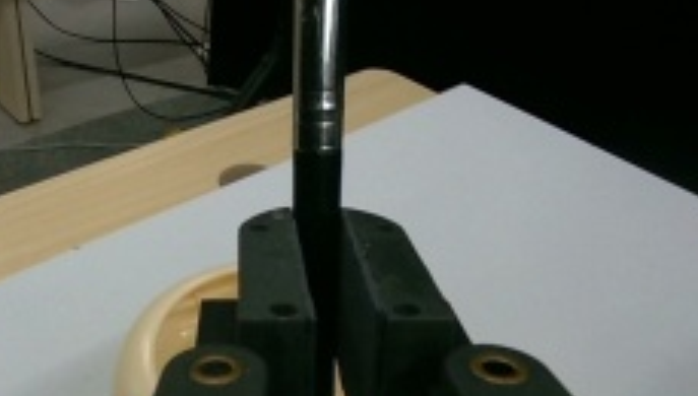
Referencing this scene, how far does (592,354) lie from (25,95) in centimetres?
158.0

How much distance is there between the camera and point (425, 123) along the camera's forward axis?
557 mm

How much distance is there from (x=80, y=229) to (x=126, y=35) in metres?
1.893

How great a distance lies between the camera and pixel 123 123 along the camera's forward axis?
5.678 ft

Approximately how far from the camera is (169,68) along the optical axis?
1.997 meters

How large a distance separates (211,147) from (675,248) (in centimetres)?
33.6

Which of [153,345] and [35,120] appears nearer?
[153,345]

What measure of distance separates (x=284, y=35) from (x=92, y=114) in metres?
0.674

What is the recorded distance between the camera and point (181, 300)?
0.219 metres

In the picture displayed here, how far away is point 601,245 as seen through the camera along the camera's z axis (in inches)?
18.14

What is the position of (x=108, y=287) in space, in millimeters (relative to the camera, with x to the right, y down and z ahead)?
(-131, 49, 345)

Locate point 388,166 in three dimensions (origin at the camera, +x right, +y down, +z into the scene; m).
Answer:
(0.027, -0.023, 0.497)

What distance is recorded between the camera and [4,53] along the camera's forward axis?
5.073 ft

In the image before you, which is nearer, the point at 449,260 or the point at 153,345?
the point at 153,345

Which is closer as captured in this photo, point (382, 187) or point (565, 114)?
point (382, 187)

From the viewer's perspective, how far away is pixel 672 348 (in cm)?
39.2

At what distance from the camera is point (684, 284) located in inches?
17.36

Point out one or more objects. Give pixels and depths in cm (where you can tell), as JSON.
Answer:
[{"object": "pot", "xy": [172, 327], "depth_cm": 21.5}, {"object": "rod", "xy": [315, 80]}]
